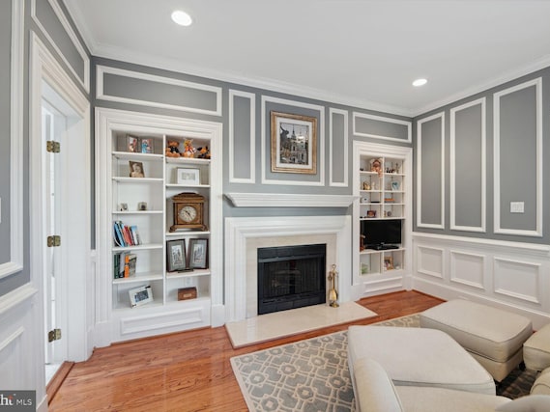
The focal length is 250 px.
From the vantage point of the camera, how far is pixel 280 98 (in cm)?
304

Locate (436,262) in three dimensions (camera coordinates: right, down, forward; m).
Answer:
(2.33, 0.82, 3.55)

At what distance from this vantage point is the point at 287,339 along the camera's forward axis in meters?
2.45

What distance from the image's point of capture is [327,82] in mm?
2978

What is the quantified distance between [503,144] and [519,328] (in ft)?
6.89

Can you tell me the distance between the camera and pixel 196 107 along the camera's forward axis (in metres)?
2.67

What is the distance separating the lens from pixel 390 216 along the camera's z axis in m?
3.94

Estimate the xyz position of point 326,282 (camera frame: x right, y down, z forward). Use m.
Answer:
(0.68, 1.01, 3.28)

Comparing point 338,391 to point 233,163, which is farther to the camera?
point 233,163

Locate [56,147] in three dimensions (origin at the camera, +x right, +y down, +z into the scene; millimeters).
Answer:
(-1747, -471, 2019)

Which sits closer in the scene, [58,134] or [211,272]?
[58,134]

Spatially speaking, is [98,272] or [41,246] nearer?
[41,246]

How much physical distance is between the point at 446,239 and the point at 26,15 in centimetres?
445

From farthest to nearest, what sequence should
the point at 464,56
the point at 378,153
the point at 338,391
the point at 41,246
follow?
the point at 378,153 → the point at 464,56 → the point at 338,391 → the point at 41,246

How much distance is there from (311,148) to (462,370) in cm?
254

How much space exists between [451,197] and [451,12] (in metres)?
2.28

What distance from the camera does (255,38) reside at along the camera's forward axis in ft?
7.23

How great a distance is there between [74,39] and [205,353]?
9.10ft

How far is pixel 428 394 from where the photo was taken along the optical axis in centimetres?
118

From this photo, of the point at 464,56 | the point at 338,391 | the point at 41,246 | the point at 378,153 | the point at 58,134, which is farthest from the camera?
the point at 378,153

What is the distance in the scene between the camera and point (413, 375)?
1.35 m

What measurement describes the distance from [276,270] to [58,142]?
2.45 meters

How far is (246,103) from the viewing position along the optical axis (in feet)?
9.41
